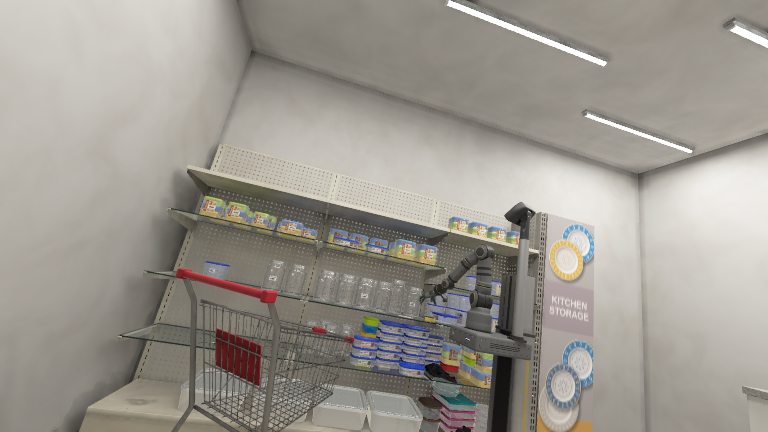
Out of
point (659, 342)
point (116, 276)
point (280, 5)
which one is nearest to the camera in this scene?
point (116, 276)

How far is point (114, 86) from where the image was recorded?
1.221m

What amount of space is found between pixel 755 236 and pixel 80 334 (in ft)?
14.653

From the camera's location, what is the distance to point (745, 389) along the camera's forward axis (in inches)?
66.95

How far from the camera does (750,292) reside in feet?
7.138

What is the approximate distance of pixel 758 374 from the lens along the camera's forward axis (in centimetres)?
204.5

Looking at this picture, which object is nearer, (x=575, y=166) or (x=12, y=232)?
(x=12, y=232)

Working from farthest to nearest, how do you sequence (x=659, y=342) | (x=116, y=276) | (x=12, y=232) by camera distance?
1. (x=659, y=342)
2. (x=116, y=276)
3. (x=12, y=232)

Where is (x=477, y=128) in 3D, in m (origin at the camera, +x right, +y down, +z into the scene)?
(0.943, -0.883, 2.862)

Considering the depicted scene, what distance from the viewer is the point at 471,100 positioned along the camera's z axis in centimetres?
258.4

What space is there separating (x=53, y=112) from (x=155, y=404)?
1502 millimetres

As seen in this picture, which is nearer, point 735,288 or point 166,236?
point 166,236

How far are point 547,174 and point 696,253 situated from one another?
1406 mm

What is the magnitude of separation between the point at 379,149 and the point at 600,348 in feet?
9.136

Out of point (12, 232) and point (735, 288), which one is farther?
point (735, 288)

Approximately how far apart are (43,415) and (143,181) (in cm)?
113.2

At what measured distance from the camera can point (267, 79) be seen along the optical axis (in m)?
2.480

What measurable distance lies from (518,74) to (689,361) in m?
2.823

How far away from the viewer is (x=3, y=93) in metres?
0.850

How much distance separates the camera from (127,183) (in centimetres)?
143.0

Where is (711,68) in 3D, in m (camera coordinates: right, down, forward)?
(2.148, -0.967, 1.861)

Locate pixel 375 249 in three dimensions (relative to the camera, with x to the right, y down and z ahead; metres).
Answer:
(-0.059, 0.231, 1.959)

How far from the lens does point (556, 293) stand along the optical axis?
2.166m
